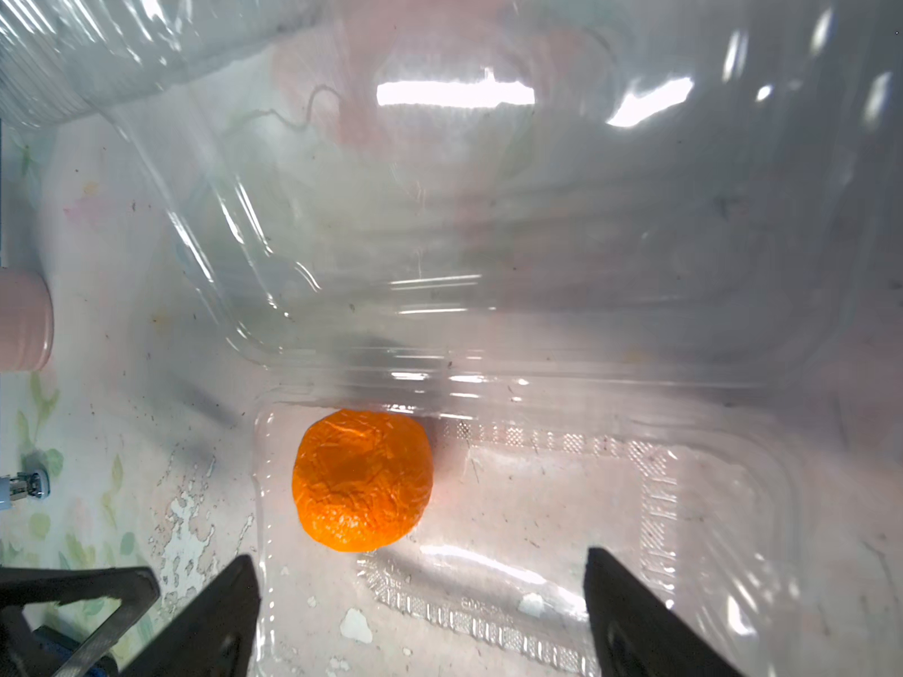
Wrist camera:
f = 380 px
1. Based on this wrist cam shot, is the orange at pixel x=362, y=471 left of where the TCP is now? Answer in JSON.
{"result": true}
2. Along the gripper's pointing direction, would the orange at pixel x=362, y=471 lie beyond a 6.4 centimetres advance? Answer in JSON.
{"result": false}
